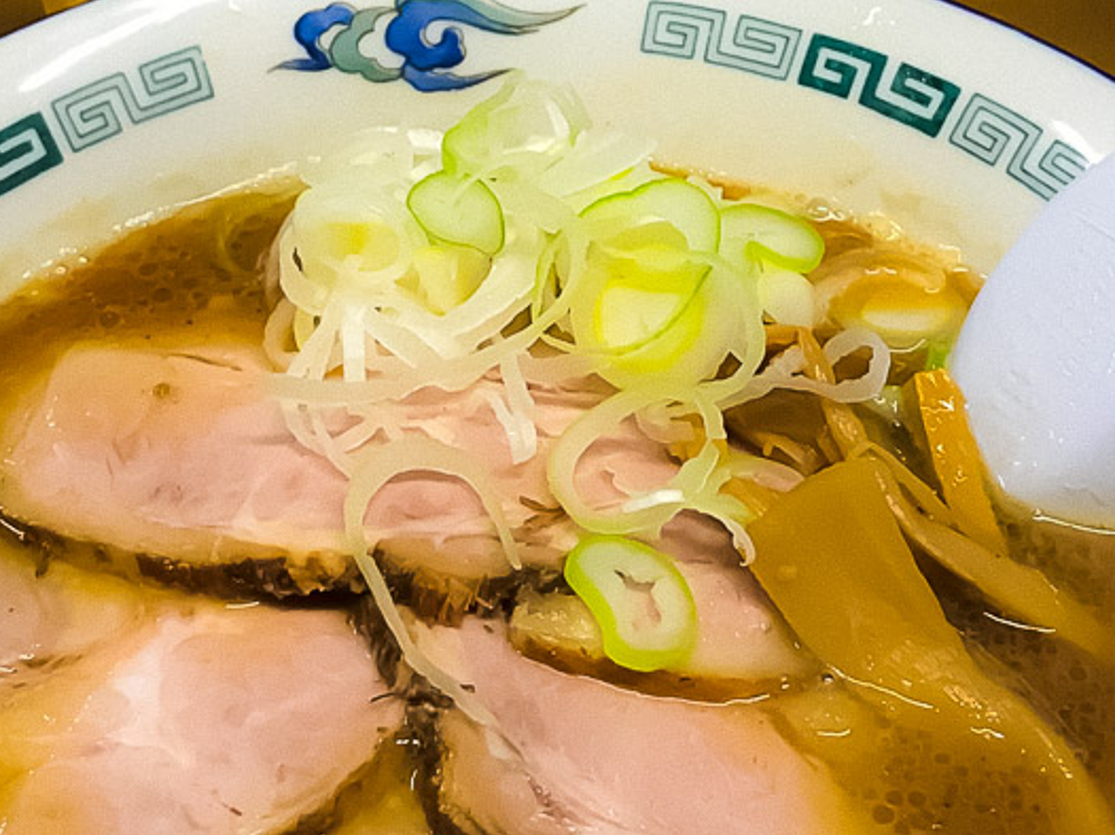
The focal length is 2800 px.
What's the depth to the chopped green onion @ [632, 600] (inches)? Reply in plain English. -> I'd estimate 12.7 inches.
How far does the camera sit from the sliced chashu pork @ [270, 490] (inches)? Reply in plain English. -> The sliced chashu pork @ [270, 490] sits about 13.3 inches away.
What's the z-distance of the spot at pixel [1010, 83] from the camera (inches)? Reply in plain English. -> 13.7 inches, roughly.
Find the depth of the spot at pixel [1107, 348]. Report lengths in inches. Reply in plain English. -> The depth is 12.6 inches.
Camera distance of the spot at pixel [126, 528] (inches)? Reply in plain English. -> Roughly 13.3 inches.
